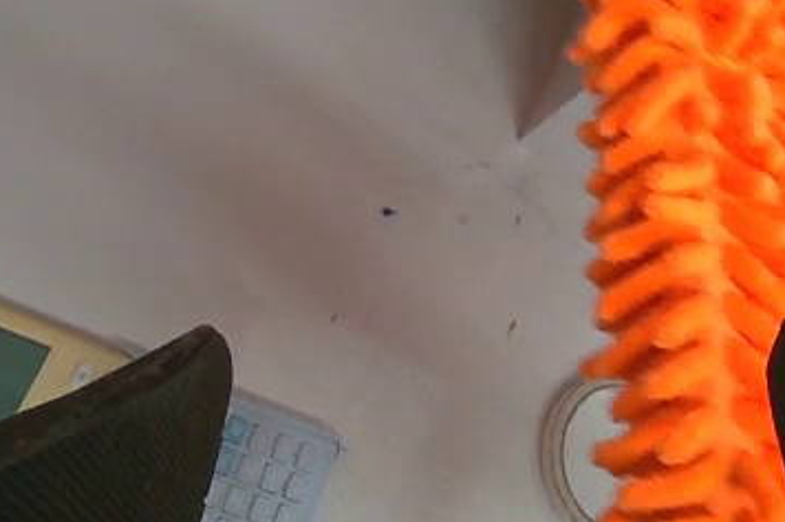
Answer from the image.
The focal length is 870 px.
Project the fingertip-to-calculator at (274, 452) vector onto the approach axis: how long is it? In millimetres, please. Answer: The along-axis distance from the fingertips to the calculator at (274, 452) works out to 79 millimetres.
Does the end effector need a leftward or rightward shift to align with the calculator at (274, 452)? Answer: In the photo, the calculator at (274, 452) is found to the left of the gripper.
